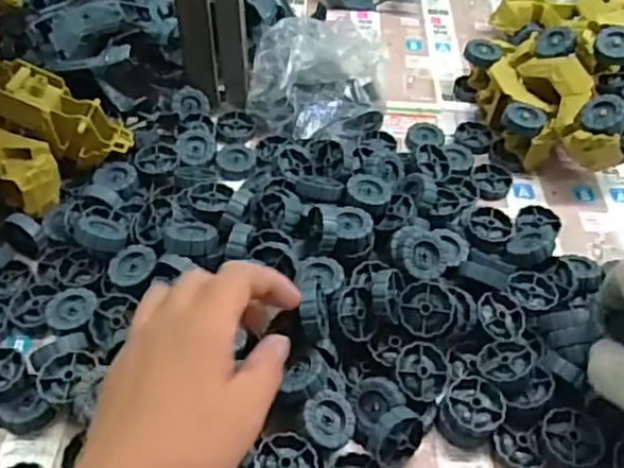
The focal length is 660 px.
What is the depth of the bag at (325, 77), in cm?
66.4
